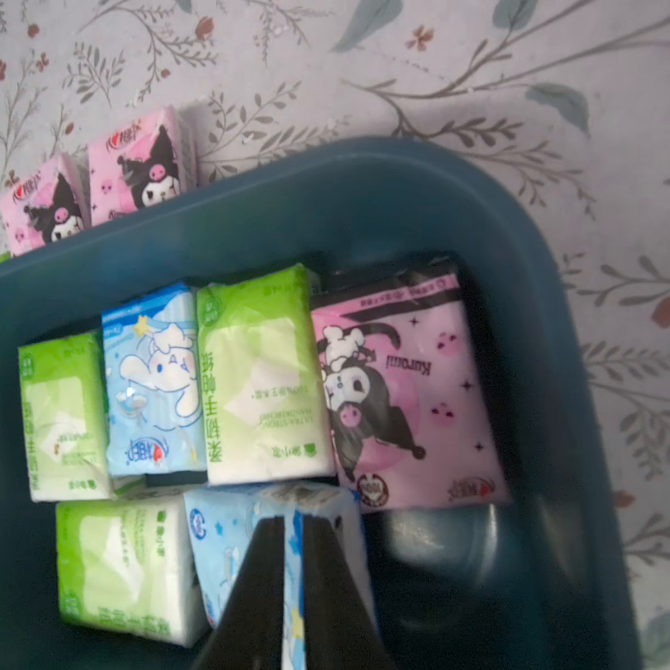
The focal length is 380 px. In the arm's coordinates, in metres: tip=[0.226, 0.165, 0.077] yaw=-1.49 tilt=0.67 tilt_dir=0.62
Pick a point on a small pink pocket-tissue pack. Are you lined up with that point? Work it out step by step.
Small pink pocket-tissue pack: pixel (410, 426)
Going straight down, the gripper lands at: (326, 505)
Error right in the image ~ 0.026 m
Error up in the image ~ 0.024 m
Image right, in the arm's axes = (cos(yaw), sin(yaw)) = (cos(-1.49), sin(-1.49)) = (0.081, -0.997)
Image up, in the arm's axes = (-sin(yaw), cos(yaw)) = (0.997, 0.081)
Move = error right * image right + error up * image up = 0.026 * (0.081, -0.997) + 0.024 * (0.997, 0.081) = (0.026, -0.024) m
Goal = tip + move = (0.226, 0.165) + (0.026, -0.024) = (0.252, 0.141) m
Distance to move = sqrt(0.026**2 + (-0.024)**2) = 0.035 m
Lined up (within 0.02 m)? 0.035 >= 0.02, so no
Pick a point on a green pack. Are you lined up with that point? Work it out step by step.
Green pack: pixel (261, 387)
Going straight down, the gripper lands at: (326, 505)
Error right in the image ~ -0.026 m
Error up in the image ~ 0.034 m
Image right, in the arm's axes = (cos(yaw), sin(yaw)) = (cos(-1.49), sin(-1.49)) = (0.081, -0.997)
Image up, in the arm's axes = (-sin(yaw), cos(yaw)) = (0.997, 0.081)
Move = error right * image right + error up * image up = -0.026 * (0.081, -0.997) + 0.034 * (0.997, 0.081) = (0.032, 0.029) m
Goal = tip + move = (0.226, 0.165) + (0.032, 0.029) = (0.258, 0.194) m
Distance to move = sqrt(0.032**2 + 0.029**2) = 0.043 m
Lined up (within 0.02 m)? 0.043 >= 0.02, so no
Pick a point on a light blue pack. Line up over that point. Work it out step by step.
Light blue pack: pixel (149, 331)
Going straight down, the gripper lands at: (326, 505)
Error right in the image ~ -0.081 m
Error up in the image ~ 0.055 m
Image right, in the arm's axes = (cos(yaw), sin(yaw)) = (cos(-1.49), sin(-1.49)) = (0.081, -0.997)
Image up, in the arm's axes = (-sin(yaw), cos(yaw)) = (0.997, 0.081)
Move = error right * image right + error up * image up = -0.081 * (0.081, -0.997) + 0.055 * (0.997, 0.081) = (0.048, 0.085) m
Goal = tip + move = (0.226, 0.165) + (0.048, 0.085) = (0.274, 0.250) m
Distance to move = sqrt(0.048**2 + 0.085**2) = 0.098 m
Lined up already (within 0.02 m)? 0.098 >= 0.02, so no
